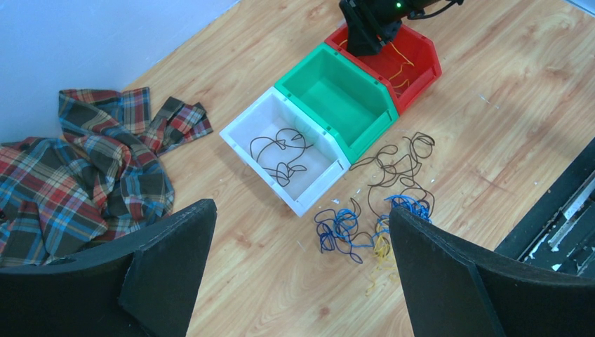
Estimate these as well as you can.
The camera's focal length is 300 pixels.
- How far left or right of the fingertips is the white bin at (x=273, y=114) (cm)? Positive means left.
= 5.8
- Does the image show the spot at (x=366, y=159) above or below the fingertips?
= above
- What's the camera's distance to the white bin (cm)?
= 54.7
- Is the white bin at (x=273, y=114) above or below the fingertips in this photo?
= above
